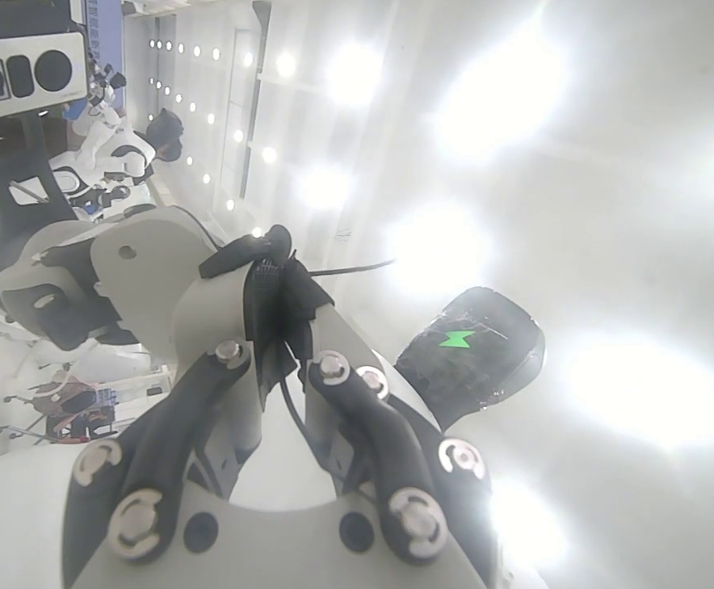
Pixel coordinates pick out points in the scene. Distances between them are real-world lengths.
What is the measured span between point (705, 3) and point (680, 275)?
1.69 metres

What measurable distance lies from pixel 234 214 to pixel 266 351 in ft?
21.94

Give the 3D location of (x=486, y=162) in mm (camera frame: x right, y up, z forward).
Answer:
(1120, 1213, 3506)

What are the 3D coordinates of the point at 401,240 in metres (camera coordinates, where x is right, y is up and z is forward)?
(0.450, 0.627, 4.208)

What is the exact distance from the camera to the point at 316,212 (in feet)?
16.43

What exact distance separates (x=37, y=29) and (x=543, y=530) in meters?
4.38

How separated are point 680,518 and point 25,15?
4.01 meters

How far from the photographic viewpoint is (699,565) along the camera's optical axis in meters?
3.00

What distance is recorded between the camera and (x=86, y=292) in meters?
0.12

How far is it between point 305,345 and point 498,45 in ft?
13.45

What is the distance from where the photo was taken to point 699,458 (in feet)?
9.55

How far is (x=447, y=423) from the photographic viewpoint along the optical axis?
661 mm

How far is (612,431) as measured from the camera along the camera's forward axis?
10.394ft

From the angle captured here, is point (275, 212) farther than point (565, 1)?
Yes

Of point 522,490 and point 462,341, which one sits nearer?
point 462,341

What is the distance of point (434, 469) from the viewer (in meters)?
0.08

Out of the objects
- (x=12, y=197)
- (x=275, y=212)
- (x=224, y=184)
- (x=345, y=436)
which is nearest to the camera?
(x=345, y=436)

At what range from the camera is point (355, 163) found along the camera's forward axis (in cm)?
447.3

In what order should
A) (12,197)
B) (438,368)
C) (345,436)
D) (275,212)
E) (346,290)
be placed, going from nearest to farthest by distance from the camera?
(345,436), (12,197), (438,368), (346,290), (275,212)

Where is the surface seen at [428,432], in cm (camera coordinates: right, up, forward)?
(1.4, -2.9, 8.4)

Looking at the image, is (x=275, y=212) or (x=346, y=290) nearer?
(x=346, y=290)

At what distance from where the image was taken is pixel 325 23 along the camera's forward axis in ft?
14.68

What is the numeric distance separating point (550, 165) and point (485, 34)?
137.8cm
